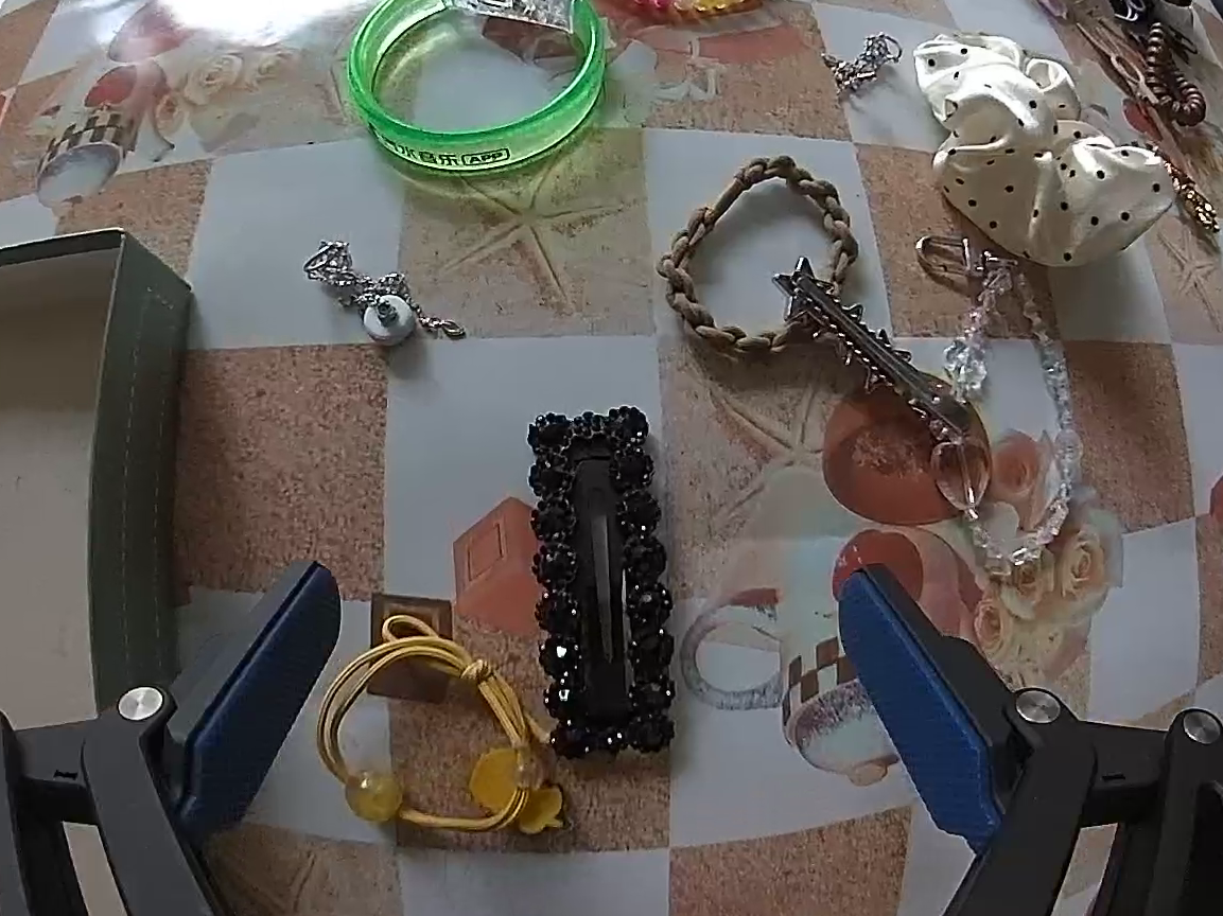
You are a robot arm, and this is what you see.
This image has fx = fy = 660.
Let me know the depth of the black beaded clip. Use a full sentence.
The distance from the camera to the black beaded clip is 0.137 metres.
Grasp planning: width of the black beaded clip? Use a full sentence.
For the black beaded clip, the width is 0.026 metres.
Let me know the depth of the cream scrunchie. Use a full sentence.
The range from the camera to the cream scrunchie is 0.146 metres.
